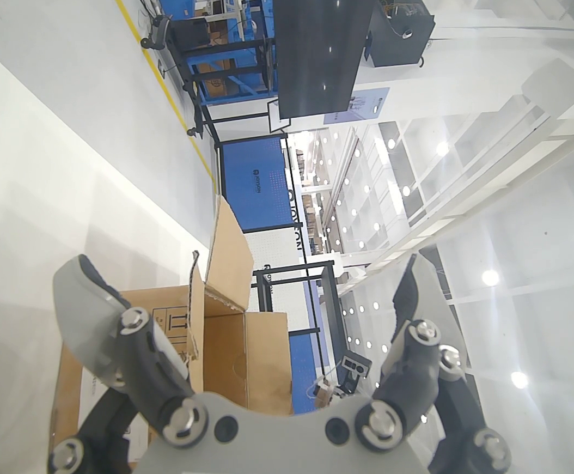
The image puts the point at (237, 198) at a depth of 371 centimeters.
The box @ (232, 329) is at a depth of 55 centimeters.
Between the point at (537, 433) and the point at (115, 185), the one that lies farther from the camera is the point at (537, 433).
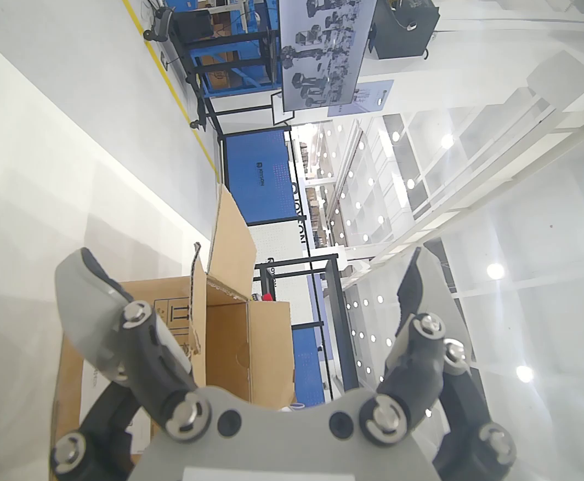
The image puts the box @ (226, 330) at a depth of 55 centimeters.
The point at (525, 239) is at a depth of 424 centimeters.
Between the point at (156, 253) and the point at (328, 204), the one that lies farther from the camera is the point at (328, 204).
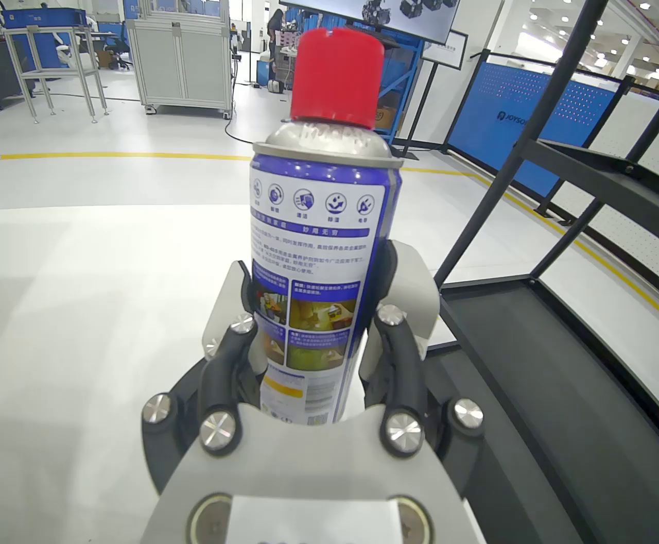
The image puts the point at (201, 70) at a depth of 249 centimeters.
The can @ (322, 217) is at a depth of 8 centimeters.
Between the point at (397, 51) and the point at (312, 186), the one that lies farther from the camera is the point at (397, 51).
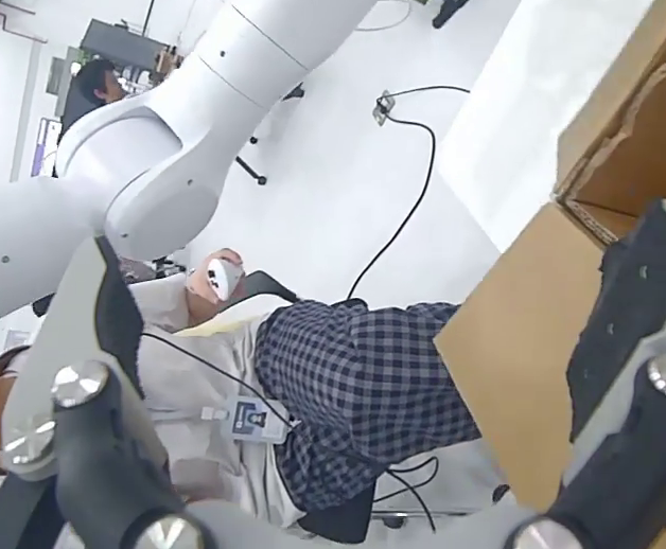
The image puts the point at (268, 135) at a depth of 305 centimeters.
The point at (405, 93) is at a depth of 183 centimeters.
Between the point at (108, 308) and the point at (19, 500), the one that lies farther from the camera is the point at (108, 308).
